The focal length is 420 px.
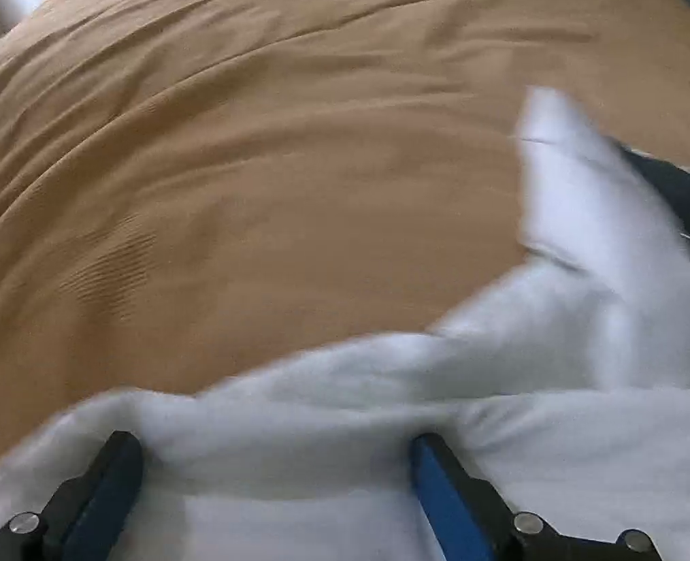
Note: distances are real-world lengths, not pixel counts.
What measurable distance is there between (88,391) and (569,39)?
47.9cm

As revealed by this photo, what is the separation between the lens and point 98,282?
0.533ft

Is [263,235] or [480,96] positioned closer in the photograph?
[263,235]

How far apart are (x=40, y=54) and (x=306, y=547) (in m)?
0.504

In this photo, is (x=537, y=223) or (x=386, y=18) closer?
(x=537, y=223)

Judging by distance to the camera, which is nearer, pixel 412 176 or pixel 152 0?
pixel 412 176

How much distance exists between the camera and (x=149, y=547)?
0.296ft

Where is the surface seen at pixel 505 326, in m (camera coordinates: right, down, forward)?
(0.055, 0.014, 0.135)

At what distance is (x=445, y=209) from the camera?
0.604 ft

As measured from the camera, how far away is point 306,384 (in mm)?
122

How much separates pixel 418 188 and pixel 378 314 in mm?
70

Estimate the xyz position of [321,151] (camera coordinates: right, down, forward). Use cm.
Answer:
(-1.0, -6.6, 20.7)

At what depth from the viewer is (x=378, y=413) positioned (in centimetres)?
11.6

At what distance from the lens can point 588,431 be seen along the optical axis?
0.375 feet

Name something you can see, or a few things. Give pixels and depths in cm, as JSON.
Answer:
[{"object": "tan bedspread", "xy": [216, 175], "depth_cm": 19.8}, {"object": "white puffy jacket", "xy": [294, 549], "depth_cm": 9.8}]

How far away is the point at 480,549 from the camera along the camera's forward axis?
0.223 ft

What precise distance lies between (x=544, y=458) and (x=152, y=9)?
0.499m

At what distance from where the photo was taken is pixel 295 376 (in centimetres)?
12.3
